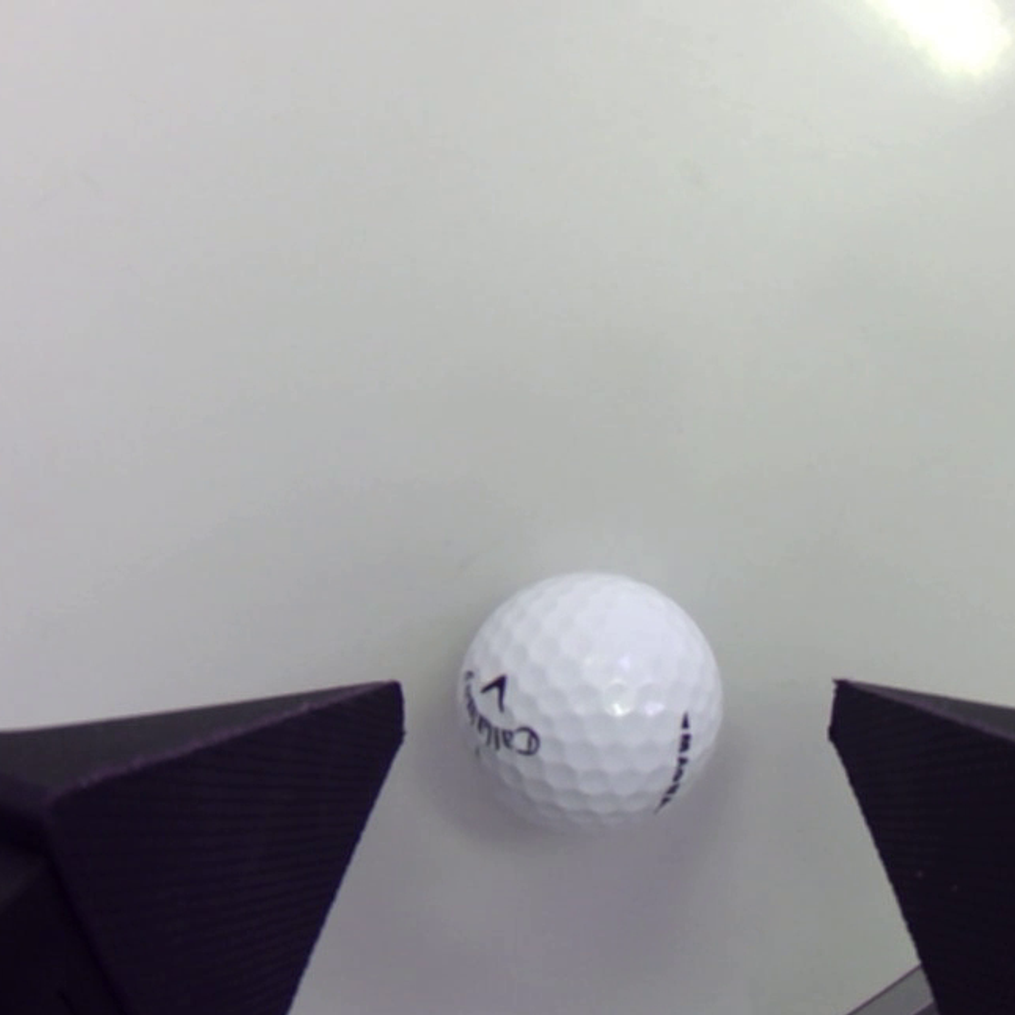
<question>Give your best guess for how wide the dimpled white golf ball is. Tell me briefly.</question>
<answer>3.9 cm wide.</answer>
